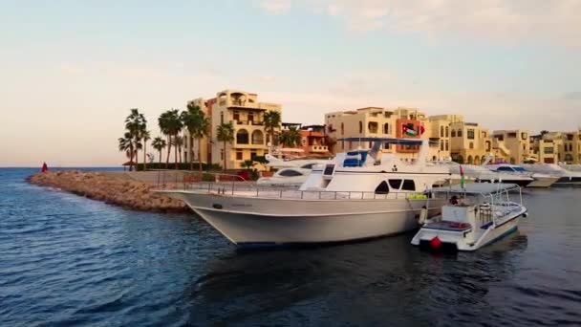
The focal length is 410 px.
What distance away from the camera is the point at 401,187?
20.1 metres

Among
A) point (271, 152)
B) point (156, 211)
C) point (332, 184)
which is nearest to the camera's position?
point (332, 184)

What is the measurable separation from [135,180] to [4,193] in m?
15.6

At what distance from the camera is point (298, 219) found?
16.0 m

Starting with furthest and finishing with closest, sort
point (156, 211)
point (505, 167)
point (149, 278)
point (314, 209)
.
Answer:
1. point (505, 167)
2. point (156, 211)
3. point (314, 209)
4. point (149, 278)

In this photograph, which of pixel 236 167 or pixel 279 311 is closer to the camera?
pixel 279 311

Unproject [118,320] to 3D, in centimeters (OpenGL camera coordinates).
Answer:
(-421, -383, -991)

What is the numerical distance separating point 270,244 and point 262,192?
251 centimetres

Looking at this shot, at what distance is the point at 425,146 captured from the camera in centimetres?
2164

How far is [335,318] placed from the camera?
10055 mm

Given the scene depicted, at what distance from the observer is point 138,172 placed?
49.4 metres

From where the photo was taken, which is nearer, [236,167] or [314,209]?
[314,209]

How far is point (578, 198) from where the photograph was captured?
41.2m

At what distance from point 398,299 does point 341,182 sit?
7997 millimetres

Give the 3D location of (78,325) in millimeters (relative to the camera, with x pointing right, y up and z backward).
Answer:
(-5020, -3841, -9633)

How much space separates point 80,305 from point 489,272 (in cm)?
1282

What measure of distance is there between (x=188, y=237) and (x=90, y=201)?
852 inches

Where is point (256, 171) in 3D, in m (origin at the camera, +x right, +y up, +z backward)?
(-4.23, -1.01, -50.69)

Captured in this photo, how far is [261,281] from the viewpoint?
12797 mm

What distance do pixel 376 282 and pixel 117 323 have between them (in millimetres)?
7608

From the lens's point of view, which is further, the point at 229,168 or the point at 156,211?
the point at 229,168

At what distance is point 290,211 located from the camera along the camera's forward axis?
15656mm

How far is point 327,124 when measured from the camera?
2714 inches
